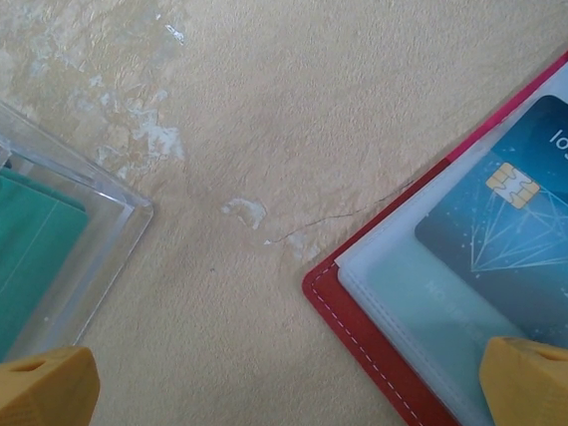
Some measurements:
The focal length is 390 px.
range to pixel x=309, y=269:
4.8 inches
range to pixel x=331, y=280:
4.6 inches
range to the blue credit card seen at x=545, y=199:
3.9 inches
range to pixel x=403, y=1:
5.2 inches
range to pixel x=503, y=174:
4.1 inches
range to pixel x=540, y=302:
3.8 inches
